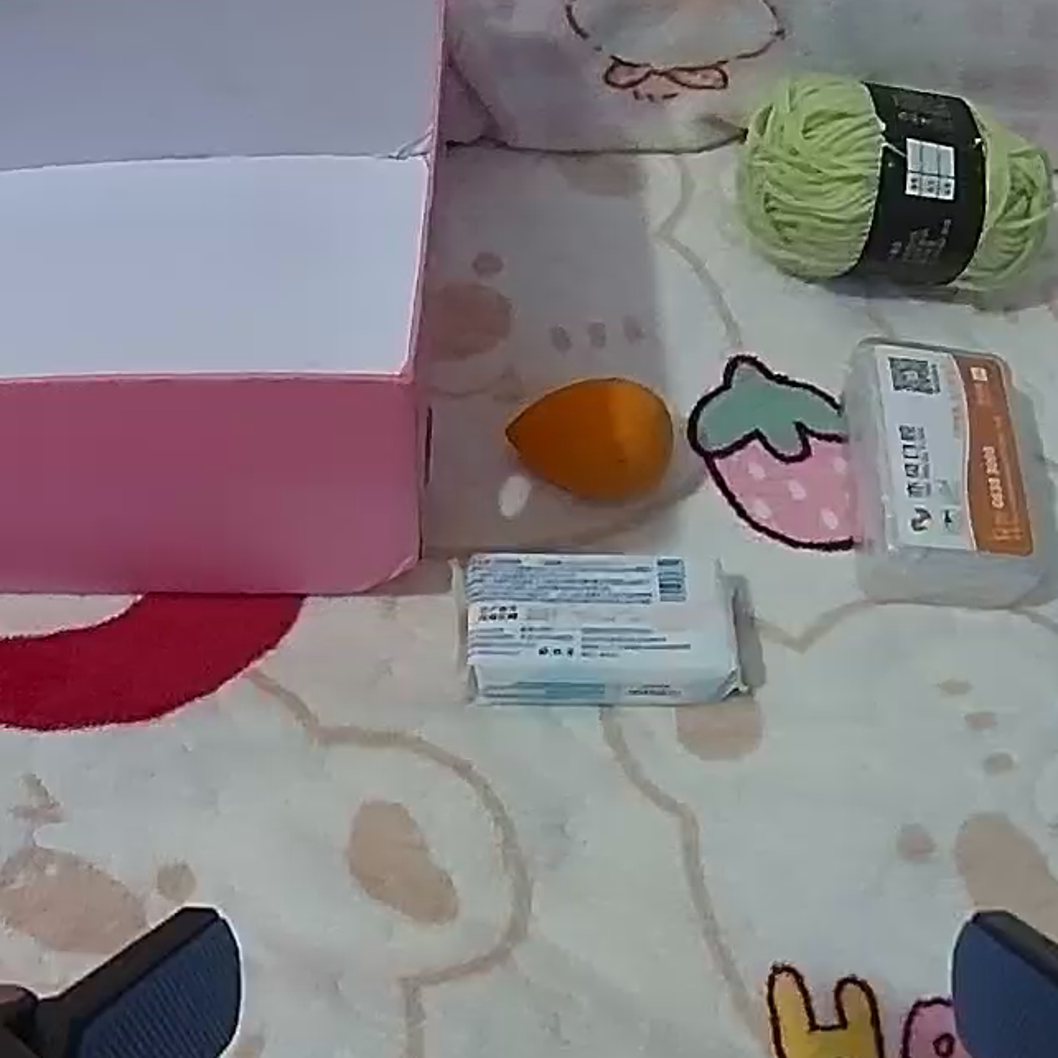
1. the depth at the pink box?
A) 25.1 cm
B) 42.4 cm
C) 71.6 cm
B)
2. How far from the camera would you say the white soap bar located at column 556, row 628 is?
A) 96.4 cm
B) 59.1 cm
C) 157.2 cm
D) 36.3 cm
D)
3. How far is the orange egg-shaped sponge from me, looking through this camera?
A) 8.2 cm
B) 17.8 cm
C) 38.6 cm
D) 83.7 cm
C)
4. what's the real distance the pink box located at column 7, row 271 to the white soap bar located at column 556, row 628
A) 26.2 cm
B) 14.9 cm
A)
